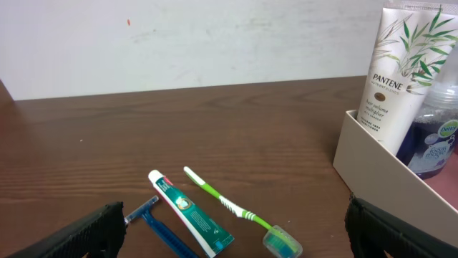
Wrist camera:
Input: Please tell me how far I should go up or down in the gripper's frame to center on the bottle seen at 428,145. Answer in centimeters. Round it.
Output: down: 6
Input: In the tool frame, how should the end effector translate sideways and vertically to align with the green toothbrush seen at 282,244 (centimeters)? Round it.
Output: right: 5 / down: 14
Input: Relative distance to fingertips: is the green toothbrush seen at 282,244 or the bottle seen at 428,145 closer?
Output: green toothbrush
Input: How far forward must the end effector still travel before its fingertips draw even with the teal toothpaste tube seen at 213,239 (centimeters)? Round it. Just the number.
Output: 10
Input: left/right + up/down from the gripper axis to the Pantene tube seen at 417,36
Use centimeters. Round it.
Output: right: 16 / up: 6
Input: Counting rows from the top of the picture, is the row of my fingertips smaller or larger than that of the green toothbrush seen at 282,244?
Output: Smaller
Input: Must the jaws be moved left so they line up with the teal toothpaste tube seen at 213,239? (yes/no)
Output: Yes
